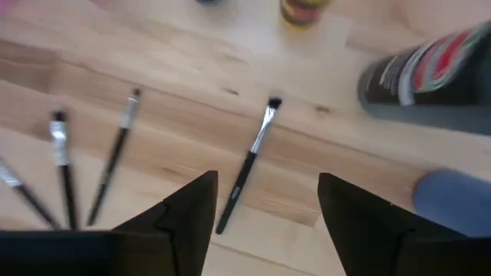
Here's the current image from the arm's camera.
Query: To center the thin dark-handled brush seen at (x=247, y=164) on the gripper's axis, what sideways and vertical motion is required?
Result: Left: 1.0cm, down: 4.3cm
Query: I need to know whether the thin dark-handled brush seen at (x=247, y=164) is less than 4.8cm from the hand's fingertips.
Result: Nope
